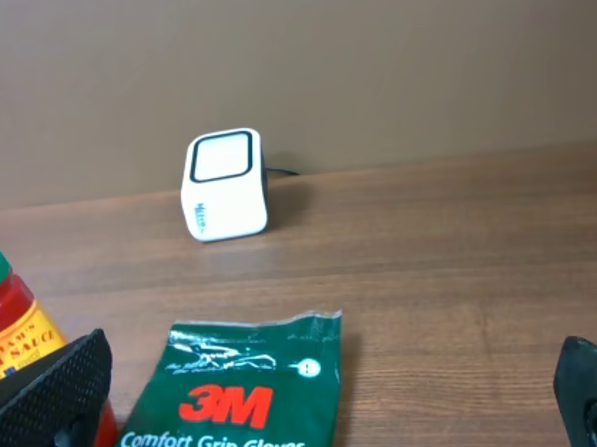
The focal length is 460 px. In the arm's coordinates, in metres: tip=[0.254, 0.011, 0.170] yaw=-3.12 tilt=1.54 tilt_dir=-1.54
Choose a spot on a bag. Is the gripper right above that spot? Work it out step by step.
Bag: at (244, 385)
Where the gripper would land: below the picture
Offset right in the picture: about -0.086 m
Offset up in the picture: about 0.147 m
Picture right, in the arm's axes = (cos(yaw), sin(yaw)) = (cos(-3.12), sin(-3.12)) = (-1.000, -0.022)
Picture up, in the arm's axes = (-sin(yaw), cos(yaw)) = (0.022, -1.000)
Move = offset right * picture right + offset up * picture up = -0.086 * (-1.000, -0.022) + 0.147 * (0.022, -1.000) = (0.089, -0.145) m
Target = tip + move = (0.254, 0.011) + (0.089, -0.145) = (0.343, -0.134) m
Distance to move = sqrt(0.089^2 + (-0.145)^2) = 0.170 m
Lined up (within 0.02 m)? 0.170 >= 0.02, so no
